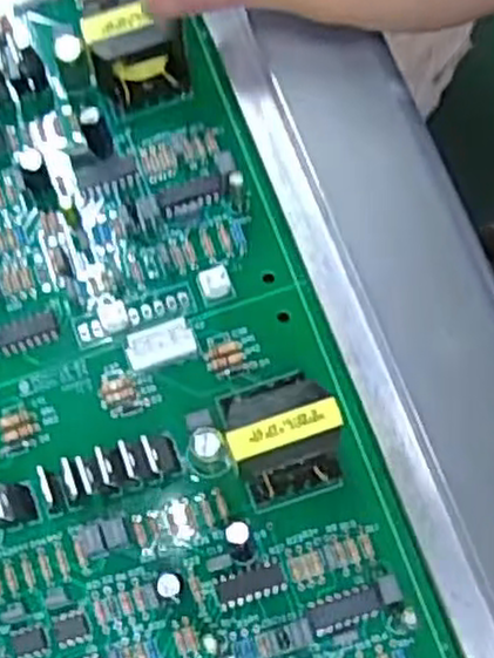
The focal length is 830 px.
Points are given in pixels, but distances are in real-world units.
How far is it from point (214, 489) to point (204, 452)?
0.58 inches

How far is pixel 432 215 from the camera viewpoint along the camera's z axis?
24.8cm

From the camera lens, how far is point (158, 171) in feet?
0.872

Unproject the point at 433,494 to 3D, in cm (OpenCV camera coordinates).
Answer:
(4.9, 4.5, 22.2)

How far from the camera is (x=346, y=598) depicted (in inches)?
8.58

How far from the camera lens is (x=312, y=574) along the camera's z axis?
8.70 inches

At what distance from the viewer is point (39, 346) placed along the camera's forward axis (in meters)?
0.245

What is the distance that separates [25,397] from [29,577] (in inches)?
2.09

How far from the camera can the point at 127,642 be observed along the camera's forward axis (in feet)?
0.701

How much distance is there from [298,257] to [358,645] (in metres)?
0.113

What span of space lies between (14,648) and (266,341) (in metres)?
0.113

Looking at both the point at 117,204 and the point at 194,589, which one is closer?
the point at 194,589

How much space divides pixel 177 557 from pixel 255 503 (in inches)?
1.03

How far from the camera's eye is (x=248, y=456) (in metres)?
0.214

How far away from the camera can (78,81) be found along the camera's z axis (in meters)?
0.275

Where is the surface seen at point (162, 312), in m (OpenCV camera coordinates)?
(-0.025, -0.004, 0.249)

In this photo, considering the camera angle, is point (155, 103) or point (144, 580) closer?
point (144, 580)

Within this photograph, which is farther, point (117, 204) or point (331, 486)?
point (117, 204)

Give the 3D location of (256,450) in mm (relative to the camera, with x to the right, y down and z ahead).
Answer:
(2, 32, 215)

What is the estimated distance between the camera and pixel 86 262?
253 mm

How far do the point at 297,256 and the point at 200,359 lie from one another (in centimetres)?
4.3
